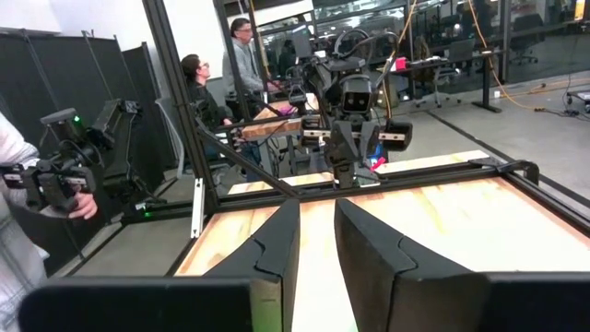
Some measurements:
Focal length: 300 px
Along the camera's viewing axis, the point at [478, 77] is 400 cm out.
Measured from the camera, the closer of the point at [114, 268] and the point at [112, 17] is the point at [114, 268].
From the look of it, the point at [527, 91] is 394 cm from the camera.
The point at [478, 77] lies at a distance from the point at [533, 146] of about 164 cm.
The camera sees the point at [533, 146] at a depth of 272 cm.
The estimated distance from the point at [389, 17] to the point at [527, 91] is 208 cm.
The point at [112, 17] and the point at [513, 27] sit about 471 cm from each other.
